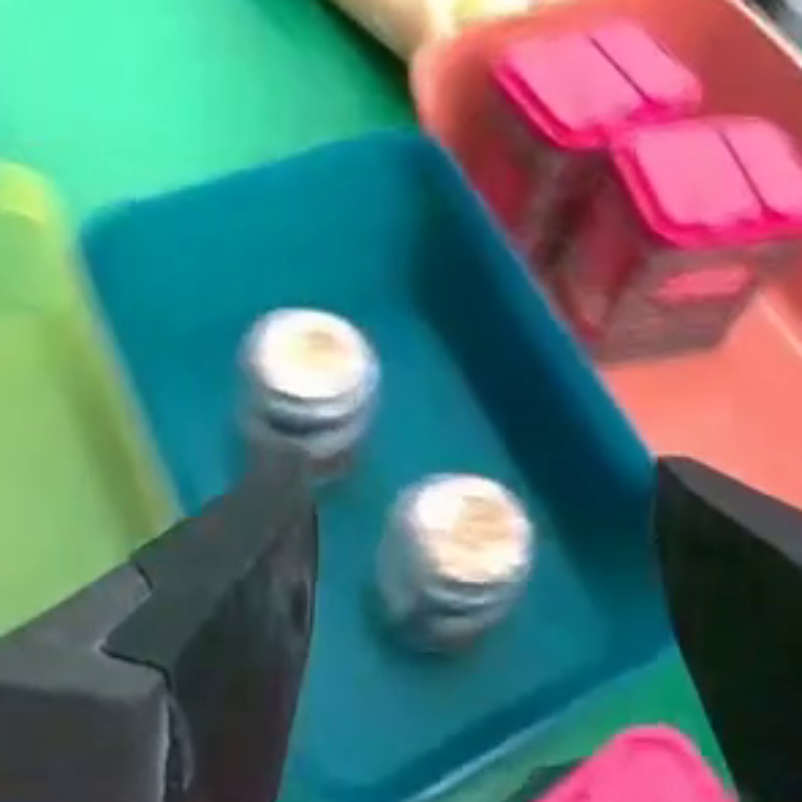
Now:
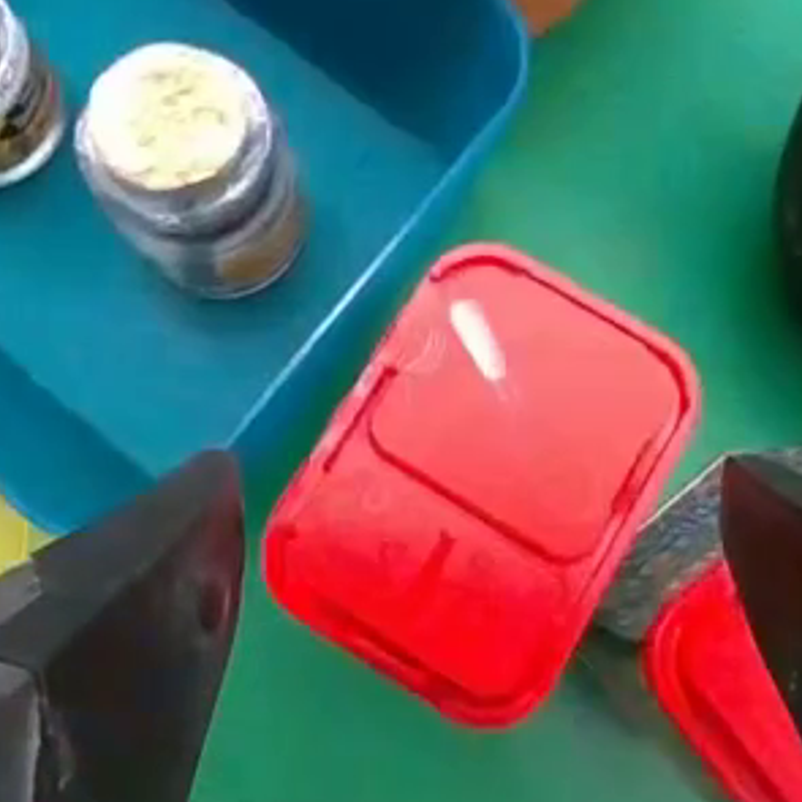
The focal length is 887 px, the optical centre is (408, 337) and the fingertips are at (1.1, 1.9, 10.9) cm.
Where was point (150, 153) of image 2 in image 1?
[446, 547]
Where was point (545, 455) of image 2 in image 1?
out of view
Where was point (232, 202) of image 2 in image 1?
[476, 604]
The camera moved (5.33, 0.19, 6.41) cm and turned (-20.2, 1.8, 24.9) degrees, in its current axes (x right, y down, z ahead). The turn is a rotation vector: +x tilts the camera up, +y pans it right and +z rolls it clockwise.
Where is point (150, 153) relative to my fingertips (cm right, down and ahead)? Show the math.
Same point in image 1: (446, 547)
Lens distortion: small
Corrected for the turn = (446, 547) rotated by (20.2, -1.8, -24.9) degrees = (435, 211)
Disparity in x = 435 - 150 = 285 px
Pixels from centre = 435 - 408 = 27 px
Depth = (focal length * move right - pixels from centre * move ahead) / disparity = (887 * 5.33 - 27 * 6.41) / 285 = (4727.71 - 173.07) / 285 = 4554.64 / 285 = 16.0 cm
Right of the camera = (x - centre x) * depth / focal length = (150 - 408) * 16.0 / 887 = -4.7 cm
Down from the camera = (y - centre y) * depth / focal length = (153 - 337) * 16.0 / 887 = -3.3 cm
Offset = (right, down, depth) - fingertips = (-4.7, -3.3, 16.0) - (1.1, 1.9, 10.9) = (-5.8, -5.2, 5.1) cm
Is that point where the fingertips would close? no
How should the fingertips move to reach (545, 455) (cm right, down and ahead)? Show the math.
Same point in image 1: out of view, so can't triangulate
Depth by eye: about 12.9 cm
Right of the camera = (x - centre x) * depth / focal length = (545 - 408) * 12.9 / 887 = 2.0 cm
Down from the camera = (y - centre y) * depth / focal length = (455 - 337) * 12.9 / 887 = 1.7 cm
Offset = (right, down, depth) - fingertips = (2.0, 1.7, 12.9) - (1.1, 1.9, 10.9) = (0.9, -0.2, 2.0) cm
Is that point where the fingertips would close? no
